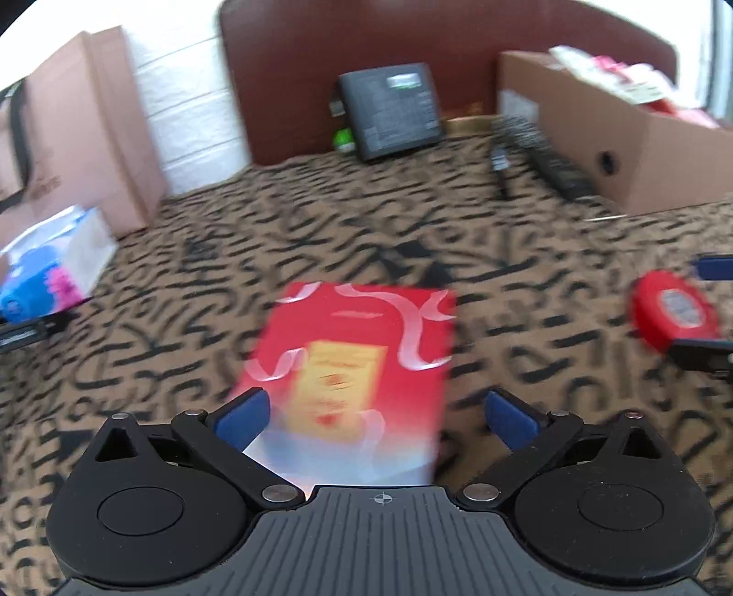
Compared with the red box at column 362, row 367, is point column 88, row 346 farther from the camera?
yes

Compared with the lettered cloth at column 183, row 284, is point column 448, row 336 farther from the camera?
no

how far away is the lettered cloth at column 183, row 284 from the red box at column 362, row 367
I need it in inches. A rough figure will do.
7 inches

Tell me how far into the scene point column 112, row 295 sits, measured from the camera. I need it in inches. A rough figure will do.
9 inches

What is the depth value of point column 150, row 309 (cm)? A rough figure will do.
22 centimeters

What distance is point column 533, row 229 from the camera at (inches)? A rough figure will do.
10 inches

